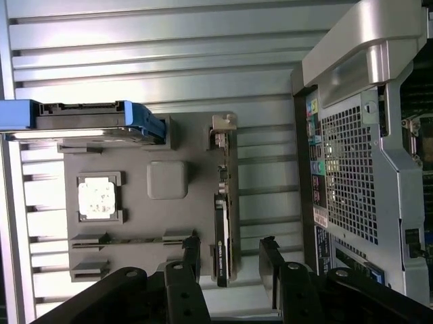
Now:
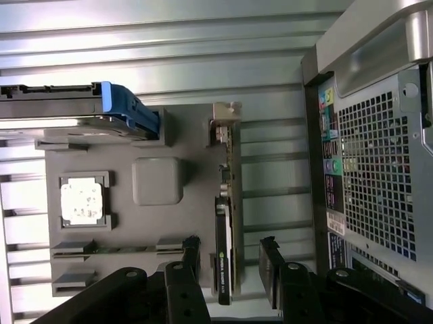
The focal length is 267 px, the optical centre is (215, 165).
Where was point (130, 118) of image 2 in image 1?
[144, 128]
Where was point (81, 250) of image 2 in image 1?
[97, 241]
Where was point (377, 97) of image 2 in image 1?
[350, 110]
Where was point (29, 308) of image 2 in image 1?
[49, 293]
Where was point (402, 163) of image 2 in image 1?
[368, 165]
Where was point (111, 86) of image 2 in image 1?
[132, 104]
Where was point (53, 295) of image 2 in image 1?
[72, 280]
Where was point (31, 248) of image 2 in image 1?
[50, 240]
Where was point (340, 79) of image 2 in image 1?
[323, 92]
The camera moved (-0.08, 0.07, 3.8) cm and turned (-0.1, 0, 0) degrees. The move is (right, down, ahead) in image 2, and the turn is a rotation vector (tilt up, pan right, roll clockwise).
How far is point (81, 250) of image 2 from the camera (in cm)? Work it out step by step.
In image 1: (97, 241)
Lens distortion: small
Corrected for the turn = (97, 241) rotated by (0.1, 0, 0) degrees = (97, 240)
Parallax in x = 97 - 81 = 16 px
Pixels from centre = 97 - 215 = -118 px
Depth = (focal length * move right - pixels from centre * move ahead) / parallax = (267 * (-0.08) - (-118) * 3.8) / 16 = (-21.36 - (-448.4)) / 16 = 427.04 / 16 = 26.7 cm
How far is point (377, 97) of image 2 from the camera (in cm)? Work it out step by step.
In image 1: (350, 110)
Lens distortion: small
Corrected for the turn = (350, 110) rotated by (0.1, 0, 0) degrees = (350, 110)
Parallax in x = 350 - 377 = -27 px
Pixels from centre = 350 - 215 = 135 px
Depth = (focal length * move right - pixels from centre * move ahead) / parallax = (267 * (-0.08) - 135 * 3.8) / (-27) = (-21.36 - 513) / (-27) = -534.36 / (-27) = 19.8 cm
